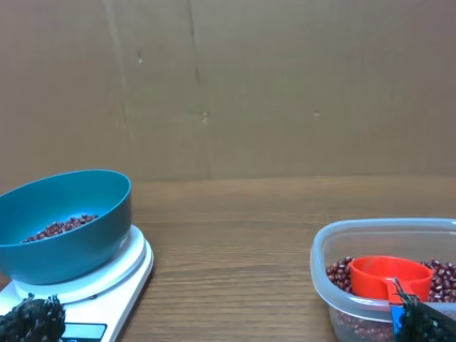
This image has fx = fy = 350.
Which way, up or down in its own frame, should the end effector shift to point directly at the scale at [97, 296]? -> For pointing at the scale at [97, 296], the required vertical shift in the tool frame is down.
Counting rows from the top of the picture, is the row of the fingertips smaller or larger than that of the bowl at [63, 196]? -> The row number is larger for the fingertips.
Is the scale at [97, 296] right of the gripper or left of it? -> Left, I think.
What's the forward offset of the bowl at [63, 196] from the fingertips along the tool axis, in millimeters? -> 333 millimeters ahead.
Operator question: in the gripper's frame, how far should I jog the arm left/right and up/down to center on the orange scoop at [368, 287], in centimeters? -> Move 10.6 centimeters to the right and 11.2 centimeters down.
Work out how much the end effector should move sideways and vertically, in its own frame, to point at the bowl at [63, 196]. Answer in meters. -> The sideways and vertical offset from the gripper's axis to the bowl at [63, 196] is 0.223 meters to the left and 0.122 meters down.
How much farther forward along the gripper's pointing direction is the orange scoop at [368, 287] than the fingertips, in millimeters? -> Something like 146 millimeters.
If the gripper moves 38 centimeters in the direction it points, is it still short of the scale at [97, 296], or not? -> No
